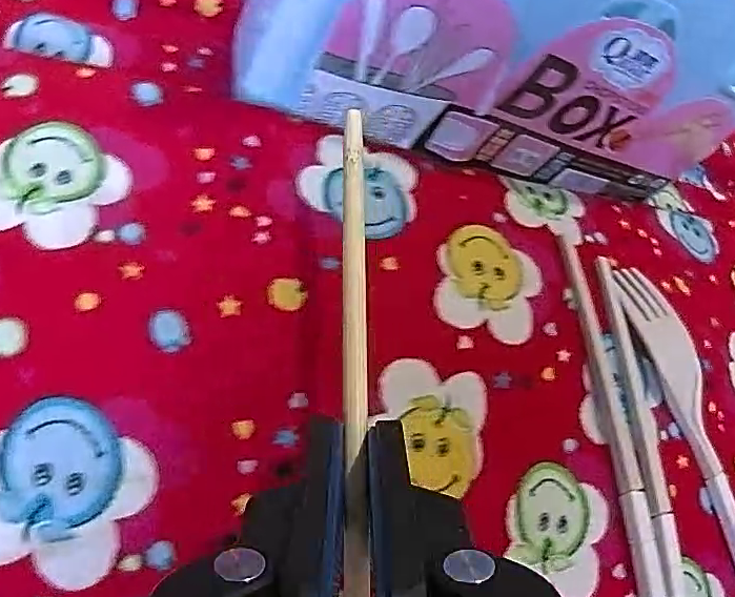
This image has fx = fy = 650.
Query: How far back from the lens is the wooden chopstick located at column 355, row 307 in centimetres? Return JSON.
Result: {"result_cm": 13.7}
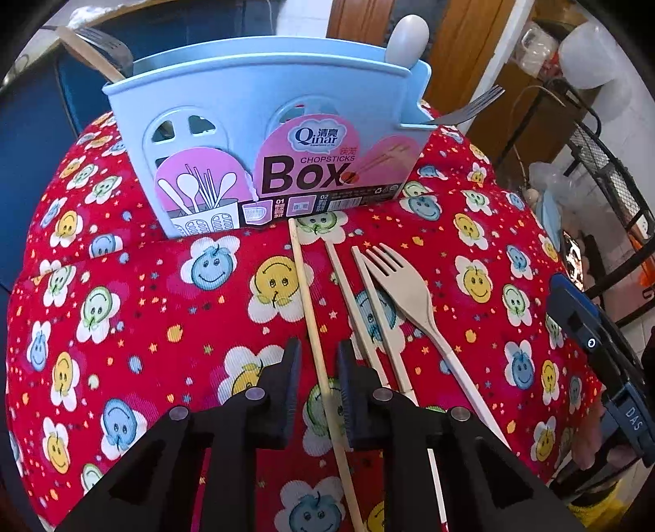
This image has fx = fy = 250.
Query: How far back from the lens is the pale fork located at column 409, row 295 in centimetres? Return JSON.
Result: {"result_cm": 13.7}
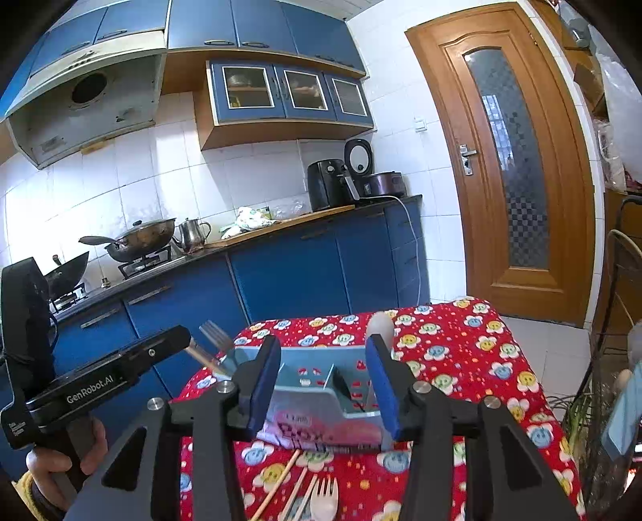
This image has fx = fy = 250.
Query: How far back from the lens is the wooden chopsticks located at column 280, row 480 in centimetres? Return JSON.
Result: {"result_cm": 19.0}
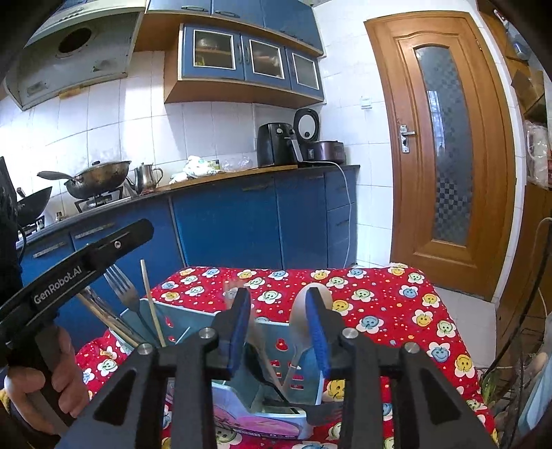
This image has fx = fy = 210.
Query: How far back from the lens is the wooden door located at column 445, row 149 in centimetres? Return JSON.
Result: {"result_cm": 86.3}
